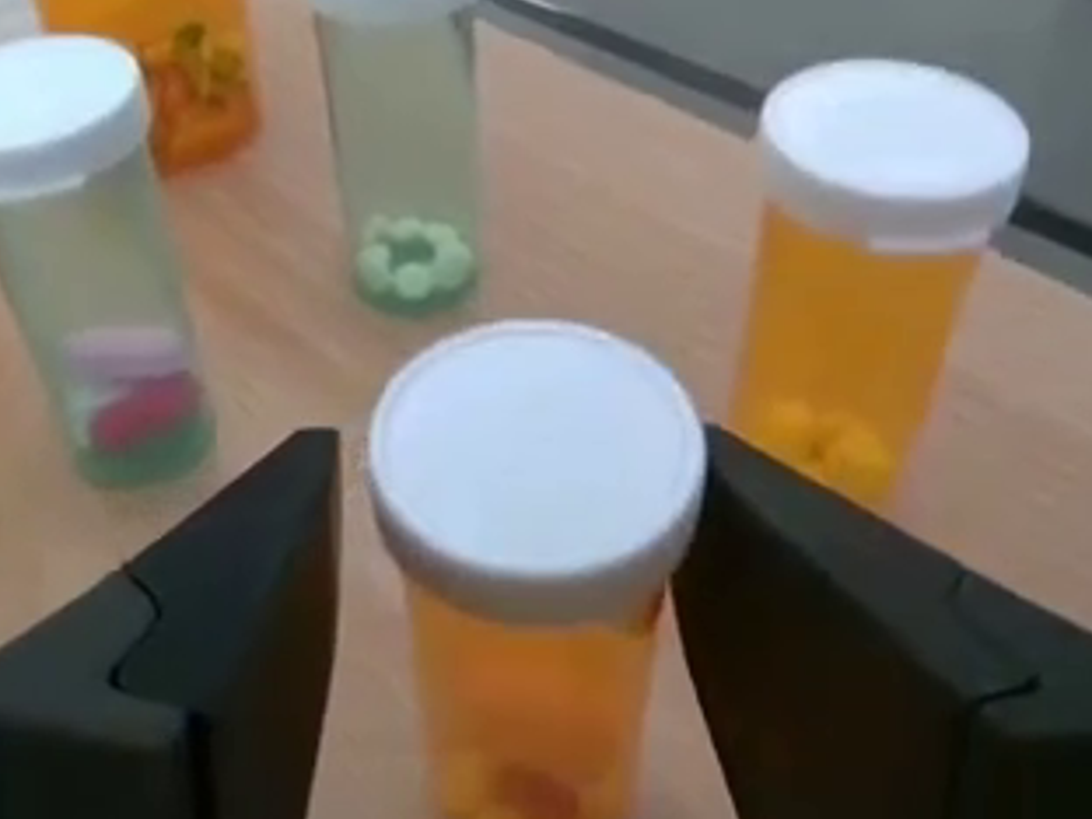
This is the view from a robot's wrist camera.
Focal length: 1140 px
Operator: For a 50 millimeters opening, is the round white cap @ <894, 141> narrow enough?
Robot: yes
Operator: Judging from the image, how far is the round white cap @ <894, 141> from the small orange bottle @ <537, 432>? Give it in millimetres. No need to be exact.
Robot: 55
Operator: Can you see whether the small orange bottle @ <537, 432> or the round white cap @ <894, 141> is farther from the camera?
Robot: round white cap
